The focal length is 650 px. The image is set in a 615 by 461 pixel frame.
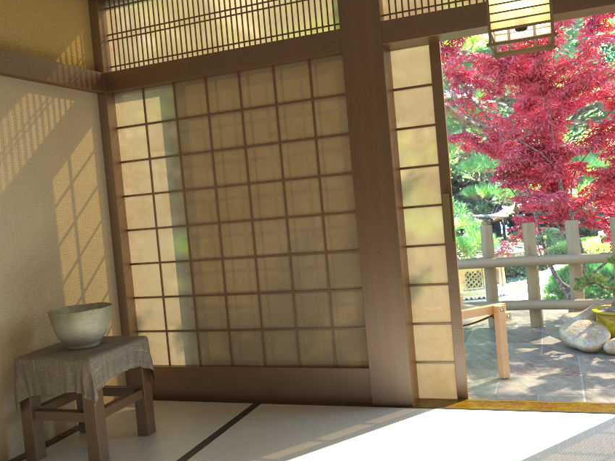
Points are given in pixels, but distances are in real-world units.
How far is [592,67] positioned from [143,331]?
465 cm

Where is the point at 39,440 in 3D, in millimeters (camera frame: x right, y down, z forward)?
(-1512, 1183, 3665)

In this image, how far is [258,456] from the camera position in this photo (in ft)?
11.2

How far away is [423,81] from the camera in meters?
4.02

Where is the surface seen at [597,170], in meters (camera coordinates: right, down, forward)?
(3.15, -0.65, 6.99)

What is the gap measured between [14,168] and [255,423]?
2.12 m

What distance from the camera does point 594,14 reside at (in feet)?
11.8

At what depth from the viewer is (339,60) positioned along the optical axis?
13.4ft

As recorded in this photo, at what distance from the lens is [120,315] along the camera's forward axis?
472 centimetres

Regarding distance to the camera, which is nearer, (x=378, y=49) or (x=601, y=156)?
(x=378, y=49)

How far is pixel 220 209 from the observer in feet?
14.7

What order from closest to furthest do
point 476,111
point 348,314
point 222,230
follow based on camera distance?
point 348,314
point 222,230
point 476,111

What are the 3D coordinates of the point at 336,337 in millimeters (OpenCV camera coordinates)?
(191, 701, 4235)

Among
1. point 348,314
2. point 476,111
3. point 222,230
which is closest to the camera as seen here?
point 348,314

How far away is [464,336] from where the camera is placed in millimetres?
6191

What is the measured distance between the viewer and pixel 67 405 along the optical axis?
4177 mm

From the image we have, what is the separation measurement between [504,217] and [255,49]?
259 inches

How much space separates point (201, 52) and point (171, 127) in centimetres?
56

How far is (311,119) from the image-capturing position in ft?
13.7

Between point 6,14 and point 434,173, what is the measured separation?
110 inches

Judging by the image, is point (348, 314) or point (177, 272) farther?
point (177, 272)

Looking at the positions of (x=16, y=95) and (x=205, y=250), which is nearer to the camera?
(x=16, y=95)

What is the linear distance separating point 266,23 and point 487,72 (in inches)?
117
